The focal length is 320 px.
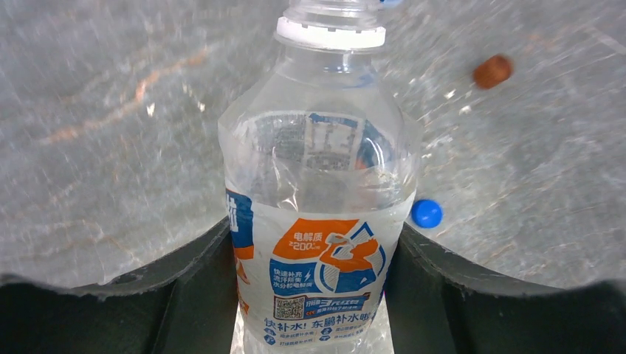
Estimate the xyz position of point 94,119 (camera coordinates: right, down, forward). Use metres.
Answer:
(-0.211, -0.056, 0.298)

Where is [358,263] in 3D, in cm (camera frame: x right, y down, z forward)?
(1.2, 2.7, 9.9)

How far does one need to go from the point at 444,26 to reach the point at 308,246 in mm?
363

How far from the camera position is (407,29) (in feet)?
1.165

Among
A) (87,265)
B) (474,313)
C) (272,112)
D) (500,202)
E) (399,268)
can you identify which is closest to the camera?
(474,313)

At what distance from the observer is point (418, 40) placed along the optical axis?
0.355 m

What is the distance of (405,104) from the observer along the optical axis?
0.345m

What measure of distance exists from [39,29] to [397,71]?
1.164 ft

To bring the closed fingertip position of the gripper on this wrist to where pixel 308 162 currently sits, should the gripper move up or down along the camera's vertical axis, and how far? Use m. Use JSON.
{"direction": "up", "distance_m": 0.023}

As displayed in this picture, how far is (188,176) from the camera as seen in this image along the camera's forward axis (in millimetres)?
306

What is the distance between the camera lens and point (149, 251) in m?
0.294

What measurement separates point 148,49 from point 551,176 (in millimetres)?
456

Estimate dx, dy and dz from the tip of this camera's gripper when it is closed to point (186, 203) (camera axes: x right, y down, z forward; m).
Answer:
(-0.123, 0.006, 0.154)

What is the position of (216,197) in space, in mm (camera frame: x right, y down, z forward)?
(-98, 19, 307)

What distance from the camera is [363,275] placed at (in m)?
0.103

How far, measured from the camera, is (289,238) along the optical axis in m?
0.089

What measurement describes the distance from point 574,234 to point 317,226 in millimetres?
403

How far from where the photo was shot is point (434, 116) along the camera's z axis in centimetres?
34.9

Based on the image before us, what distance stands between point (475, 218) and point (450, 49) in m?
0.192

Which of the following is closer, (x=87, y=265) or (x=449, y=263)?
(x=449, y=263)

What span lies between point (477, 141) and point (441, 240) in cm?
11.9

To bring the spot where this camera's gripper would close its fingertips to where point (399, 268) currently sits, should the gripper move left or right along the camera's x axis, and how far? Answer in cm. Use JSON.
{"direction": "right", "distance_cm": 3.0}

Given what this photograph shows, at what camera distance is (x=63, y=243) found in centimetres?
28.4

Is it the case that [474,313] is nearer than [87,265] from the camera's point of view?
Yes

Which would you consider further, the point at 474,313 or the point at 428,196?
the point at 428,196

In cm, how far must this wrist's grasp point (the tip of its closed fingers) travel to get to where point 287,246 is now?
5.8

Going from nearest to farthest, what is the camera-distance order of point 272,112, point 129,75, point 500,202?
point 272,112, point 129,75, point 500,202
